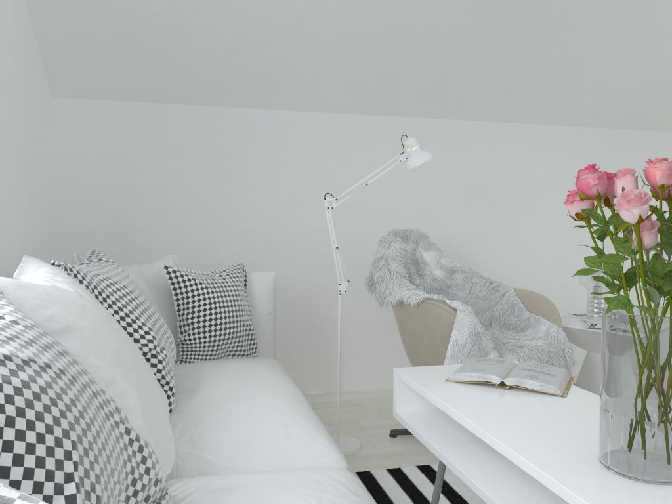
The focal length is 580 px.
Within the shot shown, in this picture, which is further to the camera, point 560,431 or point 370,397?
point 370,397

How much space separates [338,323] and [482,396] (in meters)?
1.03

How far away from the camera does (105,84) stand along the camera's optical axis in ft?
9.66

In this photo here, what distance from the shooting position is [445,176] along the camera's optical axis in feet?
11.6

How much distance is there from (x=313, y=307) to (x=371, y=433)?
2.86 feet

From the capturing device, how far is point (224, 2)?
2.61 metres

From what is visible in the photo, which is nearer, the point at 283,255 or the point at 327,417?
the point at 327,417

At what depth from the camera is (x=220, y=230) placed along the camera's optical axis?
321 centimetres

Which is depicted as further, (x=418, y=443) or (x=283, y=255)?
(x=283, y=255)

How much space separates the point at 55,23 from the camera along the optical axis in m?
2.60

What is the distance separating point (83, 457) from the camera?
78 centimetres

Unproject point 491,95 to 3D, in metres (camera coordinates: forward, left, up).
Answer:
(3.38, -0.90, 0.91)

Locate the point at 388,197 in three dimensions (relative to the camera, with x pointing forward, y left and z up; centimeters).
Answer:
(345, -31, 32)

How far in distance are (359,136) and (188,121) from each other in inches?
38.0

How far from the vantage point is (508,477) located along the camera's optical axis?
140 cm

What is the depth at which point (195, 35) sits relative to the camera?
9.02ft

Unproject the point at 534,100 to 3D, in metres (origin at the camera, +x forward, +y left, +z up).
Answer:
(3.46, -1.18, 0.90)

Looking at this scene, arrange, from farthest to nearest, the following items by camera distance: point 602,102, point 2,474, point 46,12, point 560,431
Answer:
point 602,102 → point 46,12 → point 560,431 → point 2,474

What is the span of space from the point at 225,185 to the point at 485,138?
1613mm

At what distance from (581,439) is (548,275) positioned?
103 inches

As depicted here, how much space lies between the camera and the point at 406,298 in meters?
2.44

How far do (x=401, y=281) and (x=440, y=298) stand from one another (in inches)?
9.9

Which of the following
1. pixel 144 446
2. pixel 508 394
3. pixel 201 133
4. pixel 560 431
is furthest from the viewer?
pixel 201 133
